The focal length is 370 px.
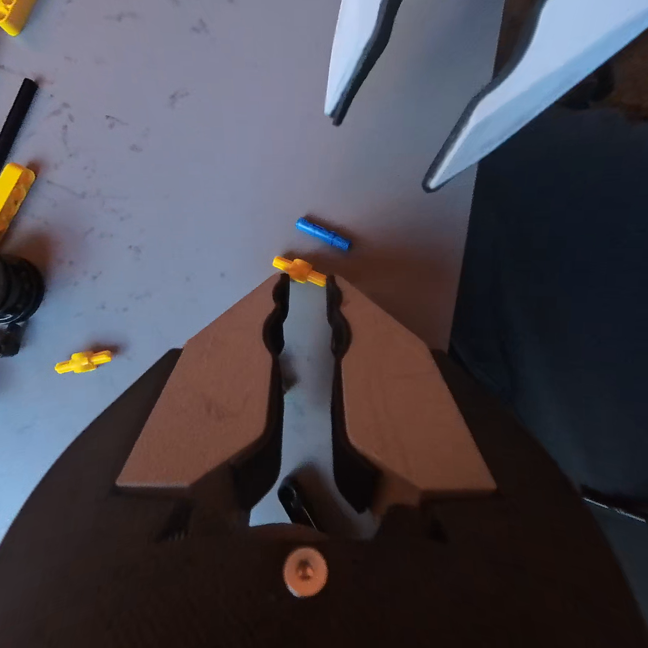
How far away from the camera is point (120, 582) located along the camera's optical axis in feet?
0.160

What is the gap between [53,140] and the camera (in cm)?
15.9

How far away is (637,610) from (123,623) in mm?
67

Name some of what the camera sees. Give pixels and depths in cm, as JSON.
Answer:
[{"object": "small orange pin", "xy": [299, 270], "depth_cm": 14.7}, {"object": "grey table", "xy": [173, 72], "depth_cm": 15.9}, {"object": "blue pin", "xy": [322, 234], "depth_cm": 15.0}]

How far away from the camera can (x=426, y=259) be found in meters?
0.154

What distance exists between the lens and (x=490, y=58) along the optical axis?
0.157 meters

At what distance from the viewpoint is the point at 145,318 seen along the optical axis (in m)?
0.156

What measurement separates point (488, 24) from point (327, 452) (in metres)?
0.192

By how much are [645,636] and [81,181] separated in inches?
8.33

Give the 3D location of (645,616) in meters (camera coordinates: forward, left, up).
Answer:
(0.233, -0.189, -0.171)

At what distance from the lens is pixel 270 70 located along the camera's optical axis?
0.159 metres

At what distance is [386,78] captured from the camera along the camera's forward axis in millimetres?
157

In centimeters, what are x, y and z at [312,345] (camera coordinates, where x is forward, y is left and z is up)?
(15.4, 0.6, -0.8)

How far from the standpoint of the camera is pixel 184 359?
3.57 inches
